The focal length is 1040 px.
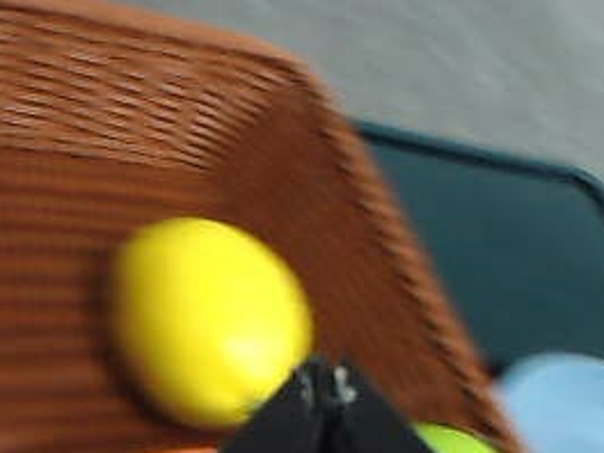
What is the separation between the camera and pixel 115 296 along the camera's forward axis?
1.127ft

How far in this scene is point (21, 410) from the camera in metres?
0.322

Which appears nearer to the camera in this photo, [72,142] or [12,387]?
[12,387]

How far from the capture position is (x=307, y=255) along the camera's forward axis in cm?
41.3

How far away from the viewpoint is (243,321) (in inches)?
12.75

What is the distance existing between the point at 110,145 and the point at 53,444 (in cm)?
14.5

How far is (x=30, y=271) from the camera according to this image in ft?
1.189

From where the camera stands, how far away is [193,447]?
1.132 ft

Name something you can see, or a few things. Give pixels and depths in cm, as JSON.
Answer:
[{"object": "lemon", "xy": [211, 319], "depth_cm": 32.2}, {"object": "basket", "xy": [10, 207], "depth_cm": 37.9}]

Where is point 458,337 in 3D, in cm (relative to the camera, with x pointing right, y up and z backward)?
(5.6, -4.0, -37.2)

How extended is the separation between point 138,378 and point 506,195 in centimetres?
31.9

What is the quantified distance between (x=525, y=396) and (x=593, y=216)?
0.220m

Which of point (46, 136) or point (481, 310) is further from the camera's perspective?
point (481, 310)

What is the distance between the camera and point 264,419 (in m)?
0.113

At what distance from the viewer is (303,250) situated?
1.363 ft

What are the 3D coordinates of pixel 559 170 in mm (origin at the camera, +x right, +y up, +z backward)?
(161, 35, -646)

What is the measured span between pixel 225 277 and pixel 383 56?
1.129 ft

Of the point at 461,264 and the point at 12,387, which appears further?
the point at 461,264
